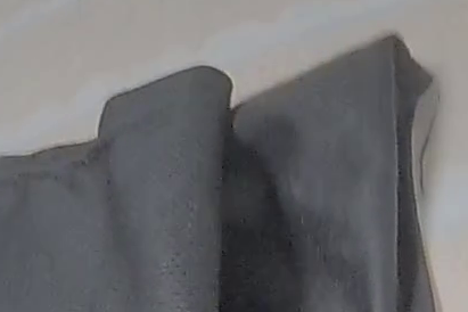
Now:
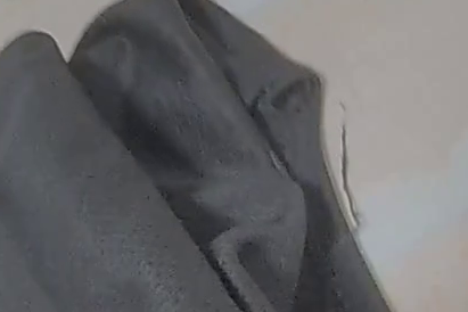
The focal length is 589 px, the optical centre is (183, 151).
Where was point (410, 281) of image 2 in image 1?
[451, 251]
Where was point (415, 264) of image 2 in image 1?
[459, 239]
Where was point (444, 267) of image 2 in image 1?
out of view
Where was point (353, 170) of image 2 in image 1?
[432, 152]
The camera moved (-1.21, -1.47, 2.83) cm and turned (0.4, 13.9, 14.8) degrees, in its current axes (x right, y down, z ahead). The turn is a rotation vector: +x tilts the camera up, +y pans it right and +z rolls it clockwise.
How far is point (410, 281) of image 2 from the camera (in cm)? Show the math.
Match in image 1: (451, 251)
Lens distortion: too large to triangulate
Estimated depth ≈ 11.5 cm
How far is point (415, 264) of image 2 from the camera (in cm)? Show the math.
Match in image 1: (459, 239)
Lens distortion: too large to triangulate
Estimated depth ≈ 11.6 cm
